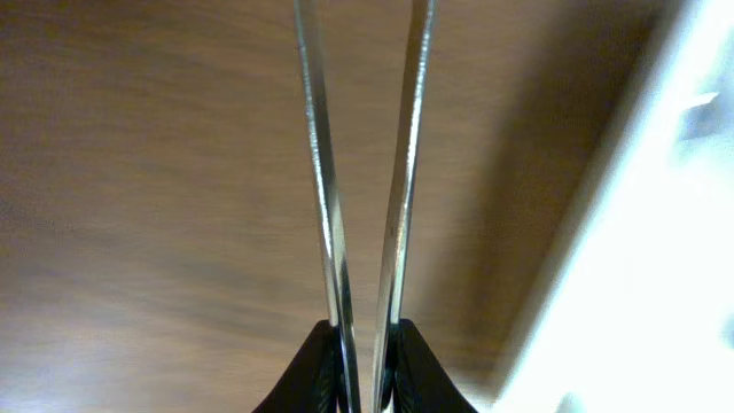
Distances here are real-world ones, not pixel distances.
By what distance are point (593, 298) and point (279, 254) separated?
201mm

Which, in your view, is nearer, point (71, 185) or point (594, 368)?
point (71, 185)

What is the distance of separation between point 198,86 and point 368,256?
12.9 centimetres

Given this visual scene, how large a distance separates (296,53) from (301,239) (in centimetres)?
10.1

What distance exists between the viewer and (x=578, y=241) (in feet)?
0.772

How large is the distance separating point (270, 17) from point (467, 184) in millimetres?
142

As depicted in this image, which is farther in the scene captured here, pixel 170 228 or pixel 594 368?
pixel 594 368

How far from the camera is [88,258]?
193 millimetres

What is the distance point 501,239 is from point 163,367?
0.683 ft

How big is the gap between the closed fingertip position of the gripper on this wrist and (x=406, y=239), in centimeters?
12.6

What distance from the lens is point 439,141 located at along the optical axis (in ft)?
0.708

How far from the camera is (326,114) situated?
20.6cm

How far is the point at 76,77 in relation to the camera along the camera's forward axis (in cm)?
18.3

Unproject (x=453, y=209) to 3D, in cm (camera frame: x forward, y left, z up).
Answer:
(22.1, -5.0, -0.1)

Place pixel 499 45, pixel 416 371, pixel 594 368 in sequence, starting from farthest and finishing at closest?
pixel 594 368 > pixel 499 45 > pixel 416 371

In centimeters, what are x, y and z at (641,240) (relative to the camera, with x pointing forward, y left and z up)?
(23.9, -17.7, -2.1)

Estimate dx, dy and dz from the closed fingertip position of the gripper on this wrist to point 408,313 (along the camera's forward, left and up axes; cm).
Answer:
(12.8, -2.5, -3.0)

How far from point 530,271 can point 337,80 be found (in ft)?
0.538

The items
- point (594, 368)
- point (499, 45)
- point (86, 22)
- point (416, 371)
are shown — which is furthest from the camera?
point (594, 368)

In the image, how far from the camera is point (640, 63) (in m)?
0.230

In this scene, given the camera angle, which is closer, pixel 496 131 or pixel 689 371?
pixel 496 131

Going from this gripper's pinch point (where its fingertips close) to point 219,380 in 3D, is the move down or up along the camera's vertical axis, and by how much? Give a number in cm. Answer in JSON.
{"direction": "down", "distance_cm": 6.4}

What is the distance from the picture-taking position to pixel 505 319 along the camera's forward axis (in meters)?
0.234

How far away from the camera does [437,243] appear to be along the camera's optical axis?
22.2cm

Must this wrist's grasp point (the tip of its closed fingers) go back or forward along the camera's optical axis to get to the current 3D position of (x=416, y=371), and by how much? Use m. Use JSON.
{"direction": "back", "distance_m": 0.029}

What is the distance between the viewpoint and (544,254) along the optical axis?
23.3 centimetres

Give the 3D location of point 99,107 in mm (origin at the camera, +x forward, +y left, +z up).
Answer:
(186, 136, 51)
